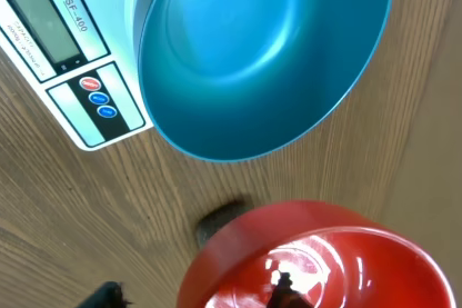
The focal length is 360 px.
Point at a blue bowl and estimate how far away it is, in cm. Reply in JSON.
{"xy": [261, 39], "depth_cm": 28.2}
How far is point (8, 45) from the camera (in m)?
0.233
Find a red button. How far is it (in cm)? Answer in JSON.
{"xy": [91, 83], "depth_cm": 27.0}
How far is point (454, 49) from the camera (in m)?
0.433
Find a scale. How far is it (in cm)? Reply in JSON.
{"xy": [61, 18], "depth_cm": 23.1}
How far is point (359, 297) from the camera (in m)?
0.106
